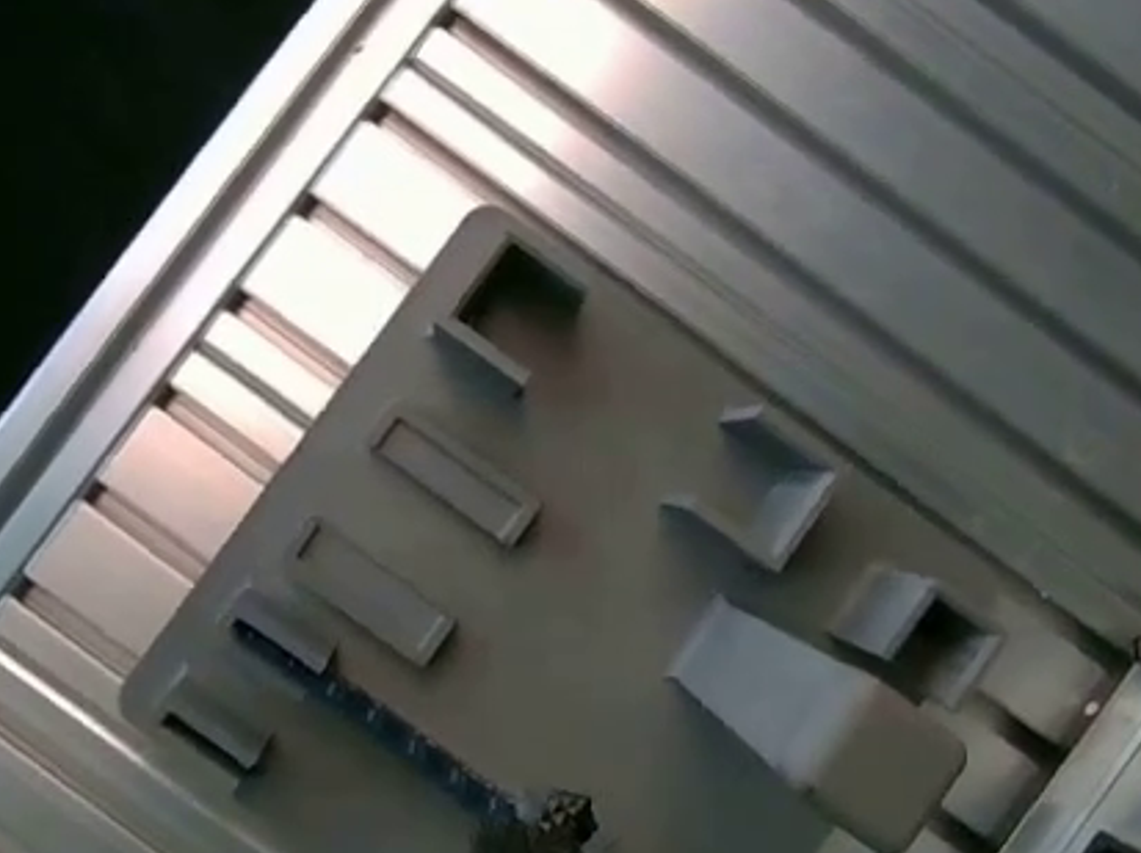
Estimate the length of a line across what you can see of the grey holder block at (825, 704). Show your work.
Real size ≈ 2.7 cm
Opposite edges: (777, 770), (852, 667)
Apparent size = √((852 - 777)² + (770 - 667)²) = 127 px
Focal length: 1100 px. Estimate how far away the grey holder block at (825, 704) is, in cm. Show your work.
Distance from the camera = focal length · real size / apparent size = 1100 · 2.7 / 127 = 23.4 cm
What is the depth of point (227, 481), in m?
0.364
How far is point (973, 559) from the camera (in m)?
0.367
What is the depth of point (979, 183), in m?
0.372
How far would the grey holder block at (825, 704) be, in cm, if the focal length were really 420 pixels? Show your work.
Distance from the camera = focal length · real size / apparent size = 420 · 2.7 / 127 = 8.9 cm
